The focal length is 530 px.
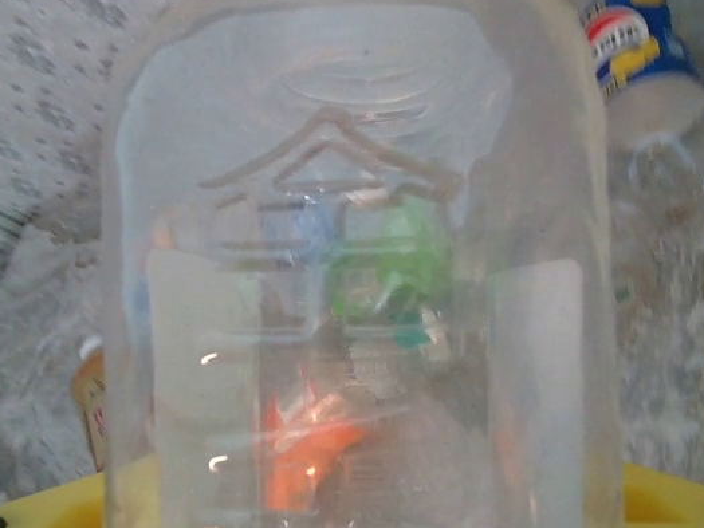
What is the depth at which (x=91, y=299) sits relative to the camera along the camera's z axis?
0.571m

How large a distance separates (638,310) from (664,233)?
0.048 meters

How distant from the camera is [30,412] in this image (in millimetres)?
535

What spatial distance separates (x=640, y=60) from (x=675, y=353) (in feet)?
0.506

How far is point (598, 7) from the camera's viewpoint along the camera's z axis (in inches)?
12.25

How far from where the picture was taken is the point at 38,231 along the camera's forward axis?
2.411 ft

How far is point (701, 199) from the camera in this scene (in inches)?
10.89

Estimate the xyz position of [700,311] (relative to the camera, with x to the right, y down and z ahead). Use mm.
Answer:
(176, 24, 261)

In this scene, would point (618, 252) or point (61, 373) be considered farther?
point (61, 373)

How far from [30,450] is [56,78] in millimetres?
390

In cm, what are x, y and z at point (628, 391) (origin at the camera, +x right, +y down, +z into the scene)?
(13.9, 6.5, 26.2)

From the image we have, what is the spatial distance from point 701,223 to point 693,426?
110 millimetres

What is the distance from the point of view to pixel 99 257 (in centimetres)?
60.4

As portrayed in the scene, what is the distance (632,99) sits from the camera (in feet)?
0.899

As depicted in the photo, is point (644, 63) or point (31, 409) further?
point (31, 409)

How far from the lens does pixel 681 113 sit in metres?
0.257

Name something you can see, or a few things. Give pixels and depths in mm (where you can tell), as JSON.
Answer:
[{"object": "clear unlabelled bottle", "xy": [354, 274]}, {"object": "Pepsi-label bottle", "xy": [629, 39], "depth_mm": 285}]

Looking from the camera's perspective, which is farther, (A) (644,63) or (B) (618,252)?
(B) (618,252)
